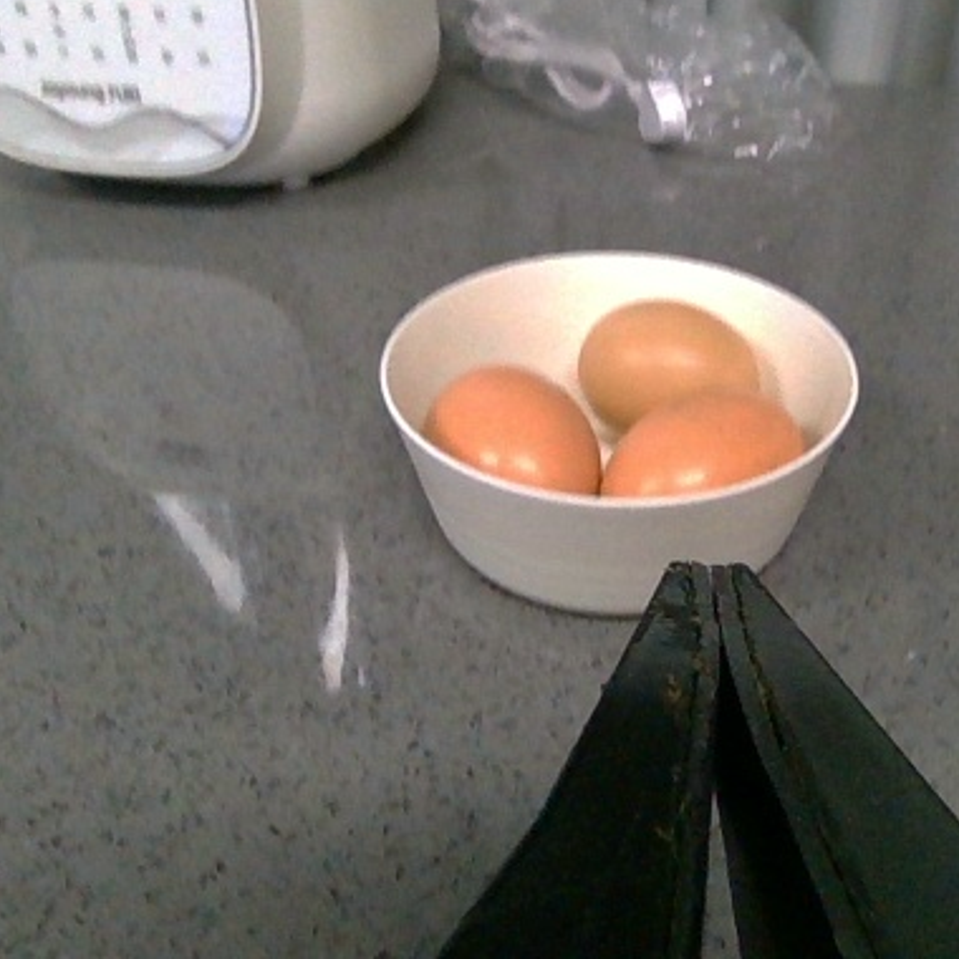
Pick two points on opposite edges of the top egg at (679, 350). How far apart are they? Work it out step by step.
Actual size ≈ 4.7 cm
Endpoints: (579, 380), (739, 333)
Size in pixels = √((739 − 579)² + (380 − 333)²) = 167 px
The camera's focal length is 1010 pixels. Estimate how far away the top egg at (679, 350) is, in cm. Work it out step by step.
Depth = focal length × actual size ÷ size in pixels = 1010 × 4.7 ÷ 167 = 28.4 cm
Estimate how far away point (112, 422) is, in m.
0.308
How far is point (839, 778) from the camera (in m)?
0.069
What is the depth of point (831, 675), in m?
0.082
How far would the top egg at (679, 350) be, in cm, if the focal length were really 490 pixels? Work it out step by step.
Depth = focal length × actual size ÷ size in pixels = 490 × 4.7 ÷ 167 = 13.8 cm
